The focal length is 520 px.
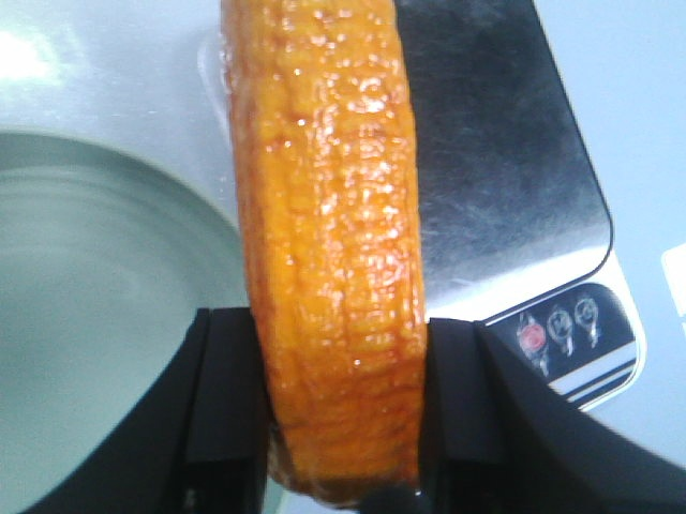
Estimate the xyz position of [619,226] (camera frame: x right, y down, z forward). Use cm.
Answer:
(14.1, -0.3, 27.1)

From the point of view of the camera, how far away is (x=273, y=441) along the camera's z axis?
101 millimetres

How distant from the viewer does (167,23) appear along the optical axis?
22.8 cm

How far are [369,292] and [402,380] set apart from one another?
18 mm

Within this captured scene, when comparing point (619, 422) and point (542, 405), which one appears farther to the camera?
point (619, 422)

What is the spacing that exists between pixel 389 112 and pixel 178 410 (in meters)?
0.06

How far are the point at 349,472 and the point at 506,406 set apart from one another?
0.111ft

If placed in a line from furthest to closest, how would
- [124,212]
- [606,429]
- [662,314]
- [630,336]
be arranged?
[662,314]
[630,336]
[124,212]
[606,429]

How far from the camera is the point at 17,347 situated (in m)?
0.20

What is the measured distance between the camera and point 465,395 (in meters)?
0.09

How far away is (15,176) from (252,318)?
0.14 m

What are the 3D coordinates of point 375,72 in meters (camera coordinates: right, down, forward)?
(0.006, -0.030, 0.099)

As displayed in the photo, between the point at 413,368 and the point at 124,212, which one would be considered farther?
the point at 124,212

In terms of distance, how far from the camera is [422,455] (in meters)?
0.10

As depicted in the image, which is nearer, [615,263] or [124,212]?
[124,212]

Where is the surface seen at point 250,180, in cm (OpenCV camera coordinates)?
(-1.7, -1.0, 9.7)

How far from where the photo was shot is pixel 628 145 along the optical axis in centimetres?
27.8

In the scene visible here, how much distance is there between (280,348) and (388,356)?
0.065 feet

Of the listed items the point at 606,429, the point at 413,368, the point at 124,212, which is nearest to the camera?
the point at 606,429

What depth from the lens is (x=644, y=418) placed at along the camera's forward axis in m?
0.26

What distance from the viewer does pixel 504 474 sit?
83mm

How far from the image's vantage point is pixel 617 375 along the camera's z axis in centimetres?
23.7

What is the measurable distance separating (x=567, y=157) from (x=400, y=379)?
163 mm
